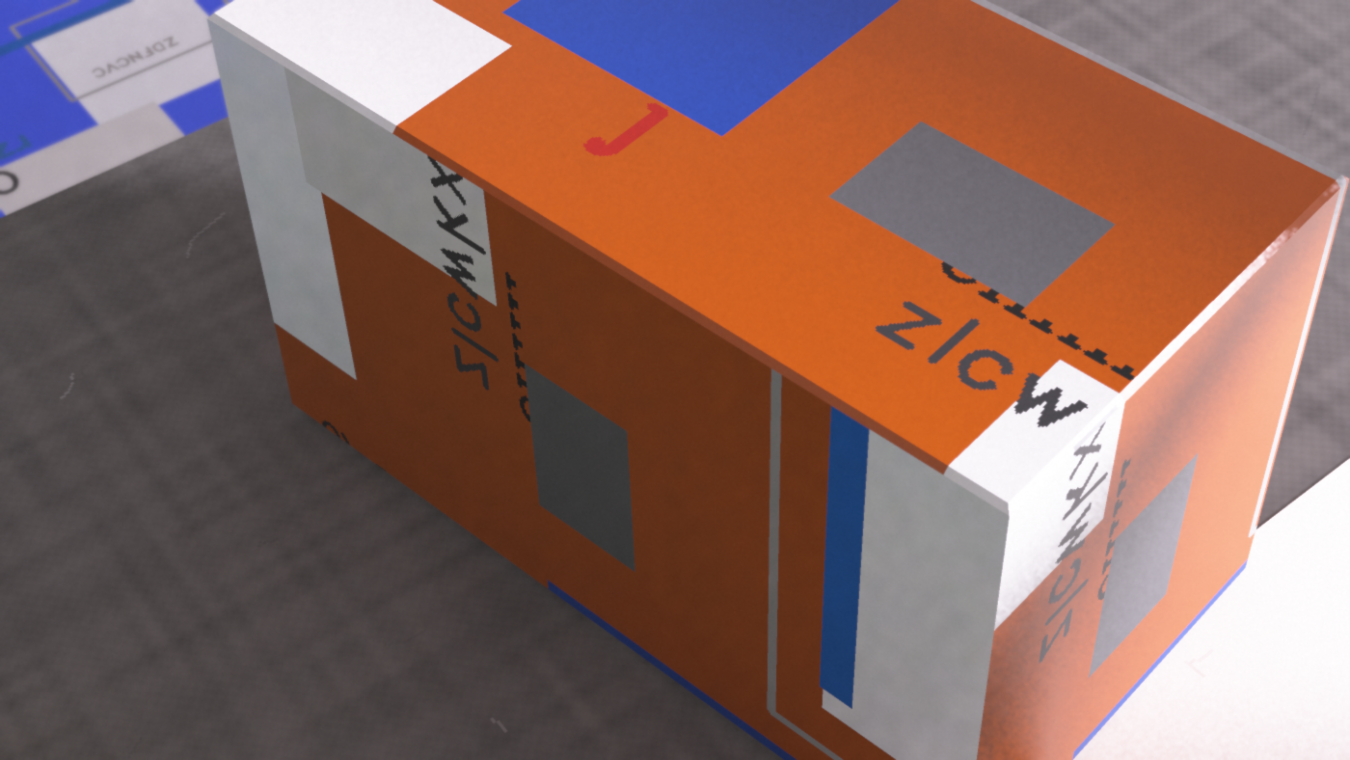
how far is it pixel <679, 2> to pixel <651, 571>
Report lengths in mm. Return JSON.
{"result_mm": 75}
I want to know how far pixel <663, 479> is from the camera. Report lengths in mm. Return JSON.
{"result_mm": 278}
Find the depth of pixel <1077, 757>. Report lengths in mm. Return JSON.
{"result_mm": 301}
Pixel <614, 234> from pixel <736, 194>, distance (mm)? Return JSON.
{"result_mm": 16}
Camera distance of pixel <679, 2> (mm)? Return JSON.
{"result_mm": 291}
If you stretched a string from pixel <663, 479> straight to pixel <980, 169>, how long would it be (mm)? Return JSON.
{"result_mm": 55}
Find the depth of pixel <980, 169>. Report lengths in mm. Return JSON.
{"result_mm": 267}
